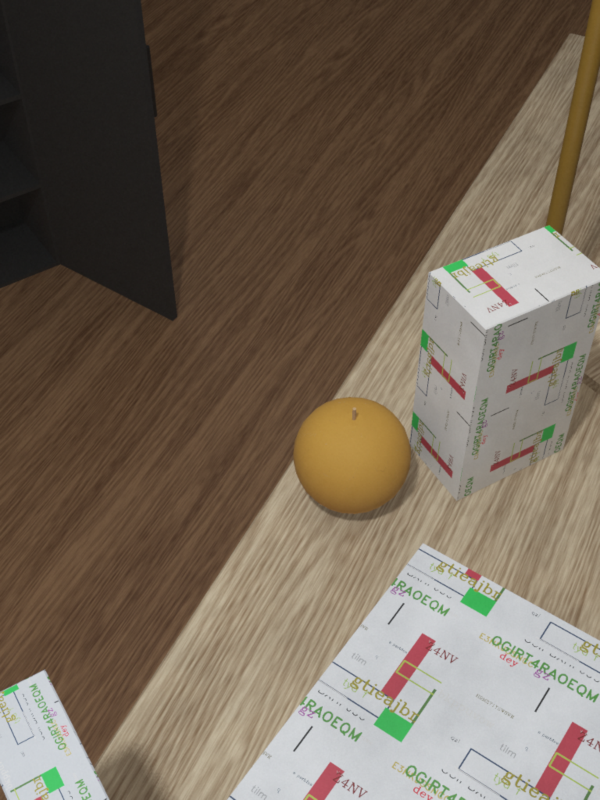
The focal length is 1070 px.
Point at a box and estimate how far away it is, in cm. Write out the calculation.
Position in the image: (502, 358)
Edges: (420, 353), (584, 372)
Span in pixels = √((584 − 420)² + (372 − 353)²) = 165 px
Physical span ≈ 11.5 cm
Distance from the camera = focal length × physical span ÷ span in pixels = 1070 × 11.5 ÷ 165 = 74.6 cm
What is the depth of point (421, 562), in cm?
73.6
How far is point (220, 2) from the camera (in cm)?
286.6
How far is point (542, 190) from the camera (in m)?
1.027
